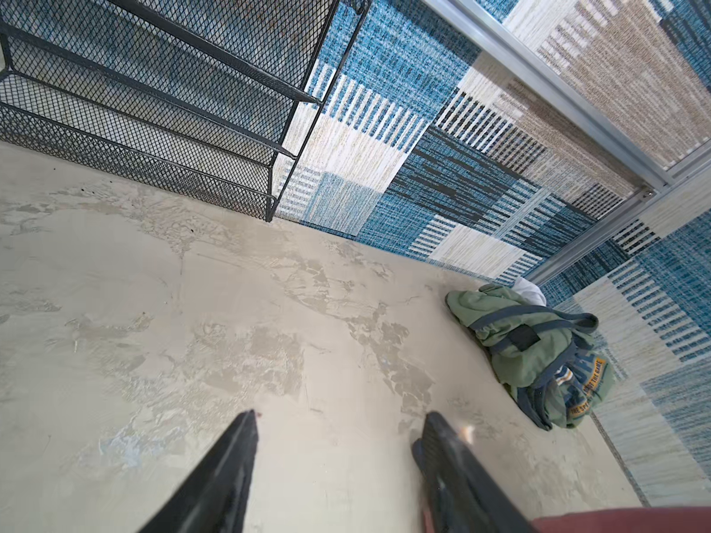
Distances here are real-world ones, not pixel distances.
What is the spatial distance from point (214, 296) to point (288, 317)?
0.340 ft

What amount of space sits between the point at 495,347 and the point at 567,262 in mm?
414

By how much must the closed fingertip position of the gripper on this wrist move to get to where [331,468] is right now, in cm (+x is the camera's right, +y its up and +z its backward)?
(-2.3, -16.5, -24.7)

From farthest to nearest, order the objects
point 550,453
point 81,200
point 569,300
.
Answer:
point 569,300 > point 550,453 > point 81,200

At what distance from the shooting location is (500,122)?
0.528 m

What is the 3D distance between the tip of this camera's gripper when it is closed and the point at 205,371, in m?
0.293

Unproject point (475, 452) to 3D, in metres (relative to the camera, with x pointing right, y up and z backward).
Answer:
(0.176, -0.259, -0.462)

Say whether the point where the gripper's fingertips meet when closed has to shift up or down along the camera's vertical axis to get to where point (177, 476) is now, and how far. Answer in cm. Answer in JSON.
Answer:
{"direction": "down", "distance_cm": 13.0}

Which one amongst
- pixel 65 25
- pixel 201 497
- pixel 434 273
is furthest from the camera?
pixel 434 273

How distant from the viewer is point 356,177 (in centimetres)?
55.2

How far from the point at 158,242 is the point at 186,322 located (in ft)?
0.397

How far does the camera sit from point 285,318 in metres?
0.428

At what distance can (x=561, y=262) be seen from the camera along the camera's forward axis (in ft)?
2.752

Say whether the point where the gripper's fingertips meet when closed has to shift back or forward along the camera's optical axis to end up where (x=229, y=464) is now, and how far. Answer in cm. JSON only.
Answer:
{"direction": "back", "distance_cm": 2.3}

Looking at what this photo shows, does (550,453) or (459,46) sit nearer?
(459,46)

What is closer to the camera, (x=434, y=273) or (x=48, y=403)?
(x=48, y=403)

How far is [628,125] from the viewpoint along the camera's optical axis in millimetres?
573

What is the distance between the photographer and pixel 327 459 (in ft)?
1.136

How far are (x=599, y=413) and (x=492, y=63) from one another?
75.2cm

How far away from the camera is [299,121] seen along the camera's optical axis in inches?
18.19

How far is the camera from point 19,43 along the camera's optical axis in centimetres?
31.1

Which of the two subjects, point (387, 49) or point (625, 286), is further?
point (625, 286)

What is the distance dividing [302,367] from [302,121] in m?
0.346

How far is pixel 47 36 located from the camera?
31.4 centimetres

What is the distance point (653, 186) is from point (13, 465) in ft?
3.404

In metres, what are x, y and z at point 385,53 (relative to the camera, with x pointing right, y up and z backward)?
(0.040, 0.279, -0.415)

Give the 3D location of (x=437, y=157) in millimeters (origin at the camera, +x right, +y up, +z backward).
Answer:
(149, 189, -558)
